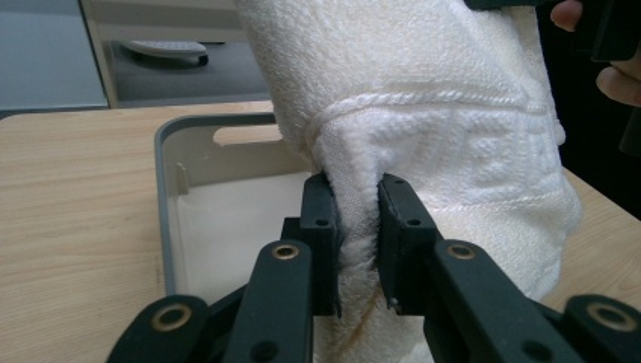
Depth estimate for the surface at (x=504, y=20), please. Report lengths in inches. About 6.8 in from the camera.
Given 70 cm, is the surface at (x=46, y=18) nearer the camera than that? No
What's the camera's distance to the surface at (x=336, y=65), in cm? It's 9.7 cm away.
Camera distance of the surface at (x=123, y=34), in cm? I'd say 119.3 cm.
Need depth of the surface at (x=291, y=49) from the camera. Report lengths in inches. The surface at (x=291, y=49) sits about 3.7 in away.
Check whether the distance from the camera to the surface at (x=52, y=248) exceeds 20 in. No
